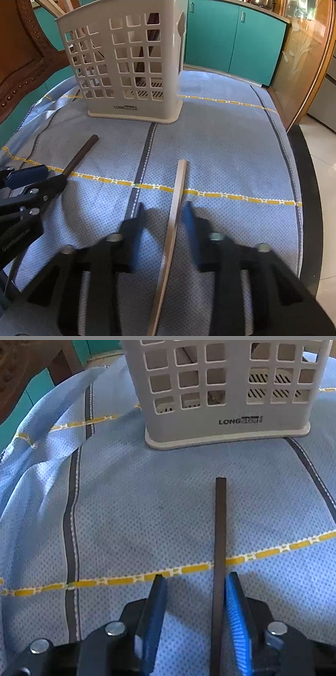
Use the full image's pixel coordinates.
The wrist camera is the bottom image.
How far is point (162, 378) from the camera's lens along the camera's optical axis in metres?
0.14

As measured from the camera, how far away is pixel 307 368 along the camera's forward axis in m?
0.13

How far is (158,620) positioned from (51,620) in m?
0.06

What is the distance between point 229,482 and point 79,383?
0.655 ft

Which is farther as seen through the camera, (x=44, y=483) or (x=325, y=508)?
(x=44, y=483)

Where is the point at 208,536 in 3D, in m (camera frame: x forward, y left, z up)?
(0.137, -0.022, -0.016)

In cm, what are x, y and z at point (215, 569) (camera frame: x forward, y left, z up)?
(12.5, -2.4, -3.2)

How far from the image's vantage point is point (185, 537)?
0.456 ft

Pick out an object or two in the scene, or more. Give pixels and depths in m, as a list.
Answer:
- white slotted utensil basket (222, 350): 0.123 m
- dark chopstick (220, 567): 0.125 m
- blue cloth (287, 485): 0.150 m

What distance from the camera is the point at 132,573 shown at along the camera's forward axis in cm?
13.0

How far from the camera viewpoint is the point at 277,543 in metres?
0.13

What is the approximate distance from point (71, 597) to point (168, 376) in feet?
0.45

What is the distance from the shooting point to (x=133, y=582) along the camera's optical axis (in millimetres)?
128

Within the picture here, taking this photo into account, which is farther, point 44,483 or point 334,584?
point 44,483

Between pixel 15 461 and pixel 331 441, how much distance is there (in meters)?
0.26

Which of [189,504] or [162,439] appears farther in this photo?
[162,439]

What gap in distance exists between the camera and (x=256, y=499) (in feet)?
0.48

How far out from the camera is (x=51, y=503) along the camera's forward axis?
16.0 centimetres
